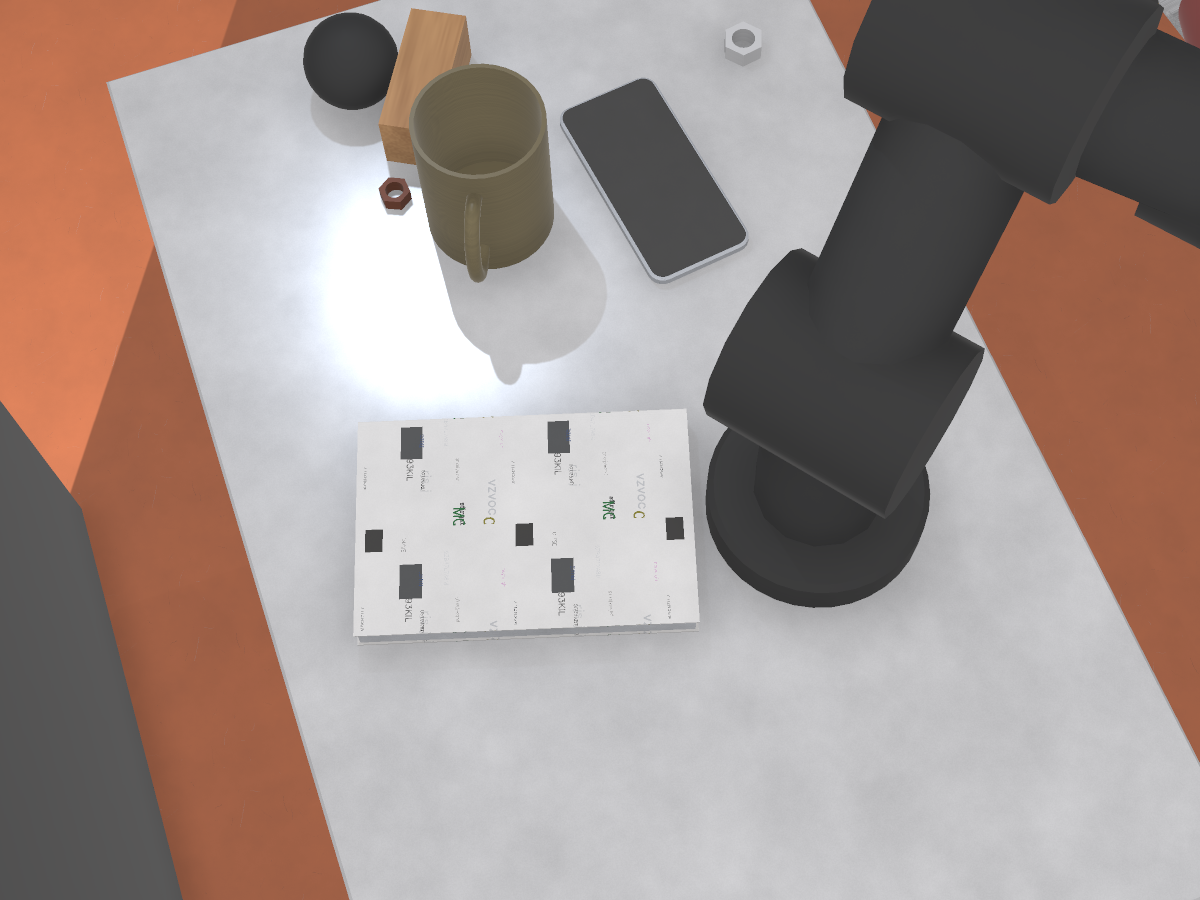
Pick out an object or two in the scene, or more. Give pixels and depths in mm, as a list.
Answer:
- book (524, 527): 1110 mm
- nut (392, 186): 1231 mm

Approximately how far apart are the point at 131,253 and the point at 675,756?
1.151 m

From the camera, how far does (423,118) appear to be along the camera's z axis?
3.774ft

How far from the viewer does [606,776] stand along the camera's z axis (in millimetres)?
1063

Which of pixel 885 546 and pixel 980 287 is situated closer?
pixel 885 546

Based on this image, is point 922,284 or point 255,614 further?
point 255,614

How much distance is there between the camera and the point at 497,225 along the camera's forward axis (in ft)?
3.802

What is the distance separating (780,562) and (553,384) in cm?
20.2

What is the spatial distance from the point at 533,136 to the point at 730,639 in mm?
360

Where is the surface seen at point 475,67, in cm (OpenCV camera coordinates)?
(-8.0, -24.6, 114.1)

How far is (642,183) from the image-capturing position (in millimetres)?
1224

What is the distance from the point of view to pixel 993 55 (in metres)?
0.812

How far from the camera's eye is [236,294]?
3.950 ft

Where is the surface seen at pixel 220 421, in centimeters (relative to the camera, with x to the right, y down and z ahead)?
(-24.9, -1.9, 116.5)

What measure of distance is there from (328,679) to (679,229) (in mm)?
384

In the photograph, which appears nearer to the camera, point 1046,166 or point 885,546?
point 1046,166

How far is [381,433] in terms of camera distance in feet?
3.737

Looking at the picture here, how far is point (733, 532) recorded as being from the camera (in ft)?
3.569
